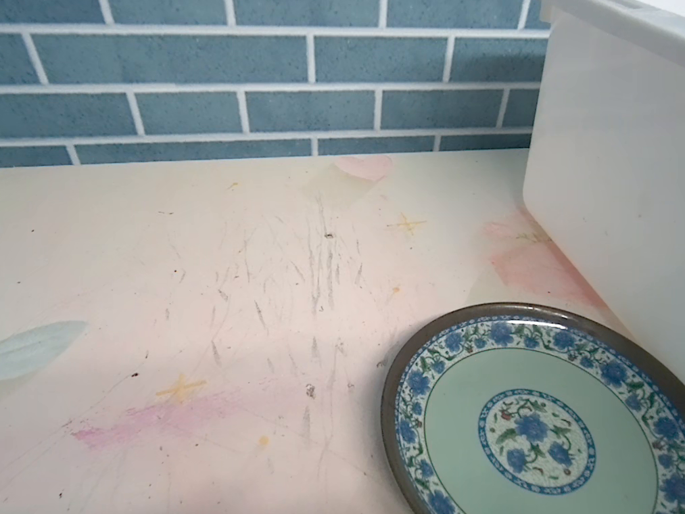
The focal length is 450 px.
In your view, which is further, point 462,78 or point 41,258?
point 462,78

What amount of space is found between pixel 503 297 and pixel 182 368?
0.194 m

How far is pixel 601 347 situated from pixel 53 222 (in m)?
0.379

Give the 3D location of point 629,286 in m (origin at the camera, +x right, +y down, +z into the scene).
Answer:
(0.161, 0.016, 0.242)

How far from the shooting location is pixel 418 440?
0.199m

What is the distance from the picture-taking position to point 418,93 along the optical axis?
448mm

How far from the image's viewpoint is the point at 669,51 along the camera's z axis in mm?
182

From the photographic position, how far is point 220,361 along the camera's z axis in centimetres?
24.8

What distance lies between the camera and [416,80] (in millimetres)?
441

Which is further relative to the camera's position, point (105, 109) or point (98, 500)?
point (105, 109)

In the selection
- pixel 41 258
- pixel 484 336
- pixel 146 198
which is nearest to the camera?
pixel 484 336

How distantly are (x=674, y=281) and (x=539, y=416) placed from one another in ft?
0.296

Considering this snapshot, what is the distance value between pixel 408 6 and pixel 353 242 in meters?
0.204

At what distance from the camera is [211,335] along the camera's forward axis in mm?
264

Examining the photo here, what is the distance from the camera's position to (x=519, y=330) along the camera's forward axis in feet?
0.815

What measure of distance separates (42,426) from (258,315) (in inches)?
4.54

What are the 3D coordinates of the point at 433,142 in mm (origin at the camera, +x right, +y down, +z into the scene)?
(94, -106, 477)

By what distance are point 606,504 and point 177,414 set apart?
20.0cm

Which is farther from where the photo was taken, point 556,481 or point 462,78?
point 462,78

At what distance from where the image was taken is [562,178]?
0.297 metres

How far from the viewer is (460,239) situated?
0.335m

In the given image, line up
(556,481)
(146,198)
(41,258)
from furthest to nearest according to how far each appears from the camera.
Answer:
(146,198) → (41,258) → (556,481)

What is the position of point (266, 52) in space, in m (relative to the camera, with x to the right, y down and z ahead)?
(-0.062, -0.158, 0.416)
